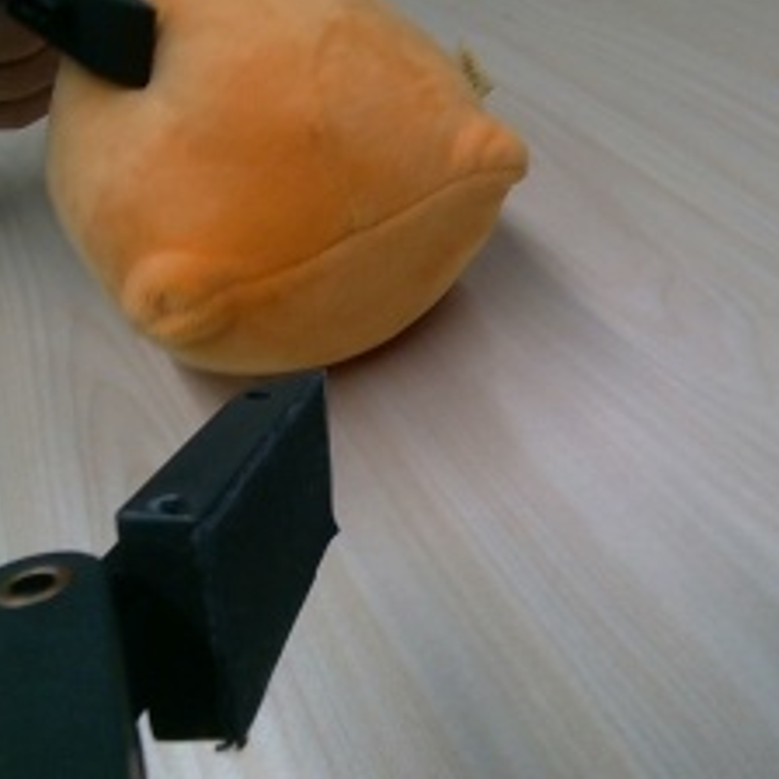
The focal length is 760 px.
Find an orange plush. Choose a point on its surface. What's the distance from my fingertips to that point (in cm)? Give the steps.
Where the fingertips would meet: pixel (563, 406), depth ≈ 11.2 cm
Orange plush: pixel (279, 186), depth ≈ 18.4 cm
Ahead = object depth − fingertip depth = 18.4 − 11.2 = 7.2 cm
Right of the fingertips ≈ -6.3 cm
Down from the fingertips ≈ -4.9 cm
Straight-line distance = √(ahead² + right² + down²) = √(7.2² + (-6.3)² + (-4.9)²) = 10.7 cm
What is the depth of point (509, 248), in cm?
28.3
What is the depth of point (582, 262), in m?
0.275
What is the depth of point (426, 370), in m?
0.239
